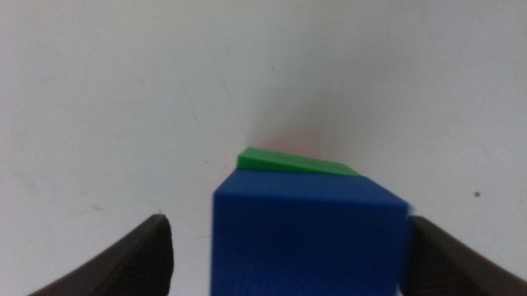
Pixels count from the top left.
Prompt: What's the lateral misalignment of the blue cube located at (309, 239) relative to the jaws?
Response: It's 1.0 cm to the right.

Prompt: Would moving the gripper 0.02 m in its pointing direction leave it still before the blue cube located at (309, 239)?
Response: nope

